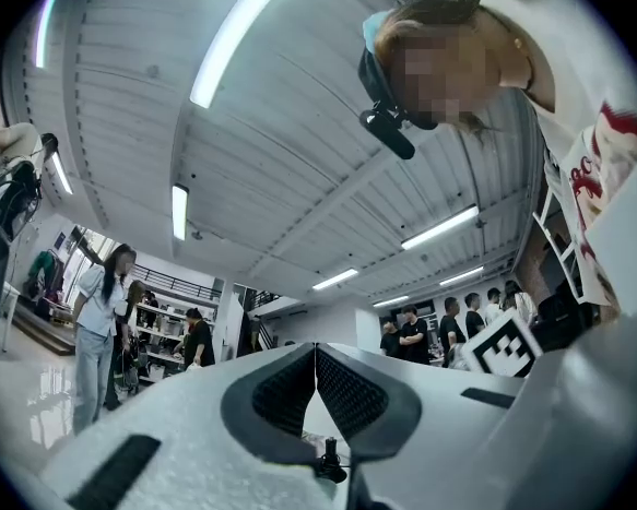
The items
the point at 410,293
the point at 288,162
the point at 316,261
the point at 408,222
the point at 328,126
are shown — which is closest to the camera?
the point at 328,126

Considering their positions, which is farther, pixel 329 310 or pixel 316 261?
pixel 329 310

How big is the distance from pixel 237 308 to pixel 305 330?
9.942ft

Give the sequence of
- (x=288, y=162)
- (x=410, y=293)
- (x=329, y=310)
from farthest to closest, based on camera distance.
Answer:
1. (x=329, y=310)
2. (x=410, y=293)
3. (x=288, y=162)

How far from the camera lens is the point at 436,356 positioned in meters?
2.409

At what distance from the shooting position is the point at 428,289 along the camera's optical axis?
16.739 ft

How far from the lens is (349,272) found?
10.552 feet

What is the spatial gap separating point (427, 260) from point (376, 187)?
276.5 cm

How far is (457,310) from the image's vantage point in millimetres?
1914

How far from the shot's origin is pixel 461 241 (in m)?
3.131

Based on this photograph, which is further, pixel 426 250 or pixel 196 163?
pixel 426 250

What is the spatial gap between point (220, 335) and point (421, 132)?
4.934m

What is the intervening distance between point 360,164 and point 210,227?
272.8 centimetres

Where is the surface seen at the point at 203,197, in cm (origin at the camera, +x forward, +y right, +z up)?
(215.3, -174.2, 90.6)

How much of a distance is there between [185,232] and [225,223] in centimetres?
70.3

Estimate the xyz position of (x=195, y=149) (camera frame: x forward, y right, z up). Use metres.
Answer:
(1.531, -1.483, 1.313)

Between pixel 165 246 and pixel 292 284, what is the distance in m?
3.591

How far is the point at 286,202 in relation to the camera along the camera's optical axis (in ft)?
7.788

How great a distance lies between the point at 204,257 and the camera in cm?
365.2

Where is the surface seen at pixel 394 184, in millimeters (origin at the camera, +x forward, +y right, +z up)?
(2078, 1050, 983)

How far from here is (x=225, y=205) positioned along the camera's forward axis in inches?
92.24

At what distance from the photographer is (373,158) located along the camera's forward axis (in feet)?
5.884
